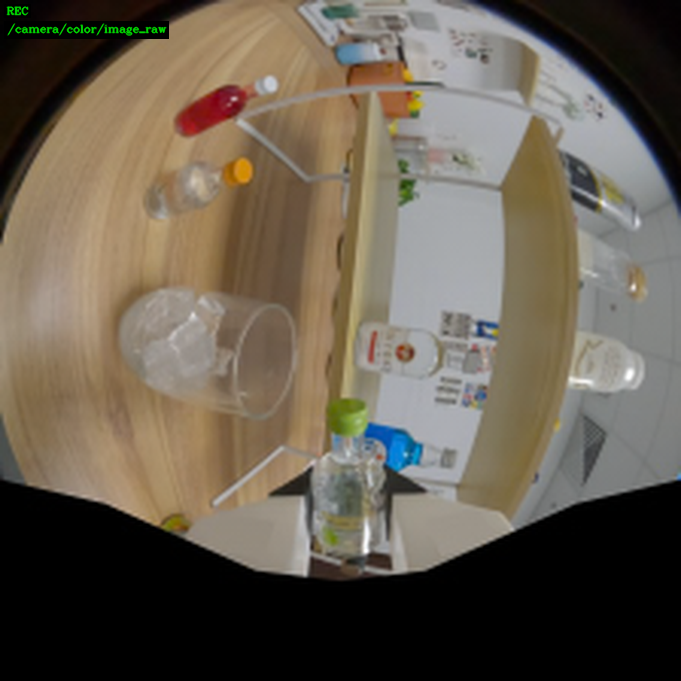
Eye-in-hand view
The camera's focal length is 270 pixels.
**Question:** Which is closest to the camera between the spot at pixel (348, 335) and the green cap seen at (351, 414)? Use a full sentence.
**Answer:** The nearer to the camera, of the spot at pixel (348, 335) and the green cap seen at (351, 414), is the green cap seen at (351, 414).

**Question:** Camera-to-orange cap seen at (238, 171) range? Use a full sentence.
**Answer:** Measured from the camera, the orange cap seen at (238, 171) is 12.9 cm away.

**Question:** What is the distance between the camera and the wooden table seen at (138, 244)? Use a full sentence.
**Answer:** The distance from the camera to the wooden table seen at (138, 244) is 15.3 cm.

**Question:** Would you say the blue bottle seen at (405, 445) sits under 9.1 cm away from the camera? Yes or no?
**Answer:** no

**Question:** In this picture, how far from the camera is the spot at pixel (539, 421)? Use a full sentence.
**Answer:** Measured from the camera, the spot at pixel (539, 421) is 15.8 cm away.

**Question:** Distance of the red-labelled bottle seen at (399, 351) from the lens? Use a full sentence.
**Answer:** Relative to the camera, the red-labelled bottle seen at (399, 351) sits at a depth of 19.0 cm.

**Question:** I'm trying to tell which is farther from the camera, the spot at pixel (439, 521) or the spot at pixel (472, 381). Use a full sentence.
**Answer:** Of the spot at pixel (439, 521) and the spot at pixel (472, 381), the more remote from the camera is the spot at pixel (472, 381).

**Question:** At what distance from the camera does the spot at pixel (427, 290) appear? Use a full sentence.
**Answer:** Along the camera's viewing axis, the spot at pixel (427, 290) is 188.3 cm out.

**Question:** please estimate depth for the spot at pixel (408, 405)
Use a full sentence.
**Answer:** The spot at pixel (408, 405) has a depth from the camera of 202.1 cm.

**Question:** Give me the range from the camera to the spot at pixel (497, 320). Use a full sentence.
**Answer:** The z-distance from the camera to the spot at pixel (497, 320) is 174.6 cm.

